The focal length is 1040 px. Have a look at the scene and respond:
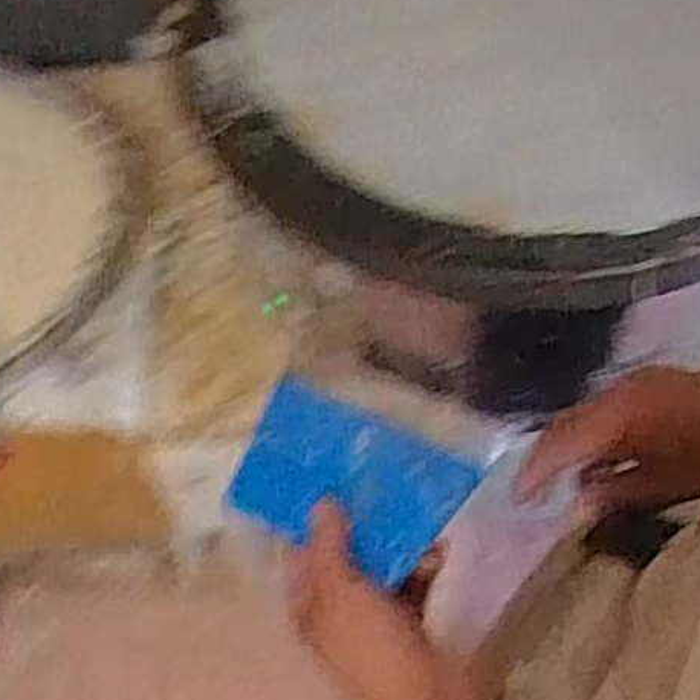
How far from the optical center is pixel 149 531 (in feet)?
4.70

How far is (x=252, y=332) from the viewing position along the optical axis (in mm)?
1008

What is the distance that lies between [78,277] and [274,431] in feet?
1.38

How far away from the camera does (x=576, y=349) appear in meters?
0.84

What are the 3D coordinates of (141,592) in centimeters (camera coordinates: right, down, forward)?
(-28.0, 32.5, 142.6)

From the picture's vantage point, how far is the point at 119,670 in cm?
140.6

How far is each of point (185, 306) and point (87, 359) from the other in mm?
107

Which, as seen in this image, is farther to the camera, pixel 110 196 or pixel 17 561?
pixel 17 561

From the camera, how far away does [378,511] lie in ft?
1.76

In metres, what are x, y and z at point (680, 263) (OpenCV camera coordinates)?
(0.226, -0.059, 0.709)

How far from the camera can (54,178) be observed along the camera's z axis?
1006 millimetres

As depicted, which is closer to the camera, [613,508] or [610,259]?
[613,508]

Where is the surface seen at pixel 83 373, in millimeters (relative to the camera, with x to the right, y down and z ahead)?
(-255, 22, 1001)

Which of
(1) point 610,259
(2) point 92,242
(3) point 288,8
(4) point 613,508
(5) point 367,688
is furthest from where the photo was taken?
(2) point 92,242

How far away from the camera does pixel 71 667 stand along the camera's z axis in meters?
1.41

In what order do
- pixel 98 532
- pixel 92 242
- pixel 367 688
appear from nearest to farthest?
pixel 367 688 → pixel 92 242 → pixel 98 532

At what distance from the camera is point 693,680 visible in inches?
11.40

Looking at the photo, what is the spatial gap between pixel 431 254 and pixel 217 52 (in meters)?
0.24

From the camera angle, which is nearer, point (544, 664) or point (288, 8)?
point (544, 664)

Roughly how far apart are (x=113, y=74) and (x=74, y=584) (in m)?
0.69

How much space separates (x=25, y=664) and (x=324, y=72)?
962mm

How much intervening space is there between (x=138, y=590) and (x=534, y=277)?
35.74 inches

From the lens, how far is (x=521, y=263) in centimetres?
70.9
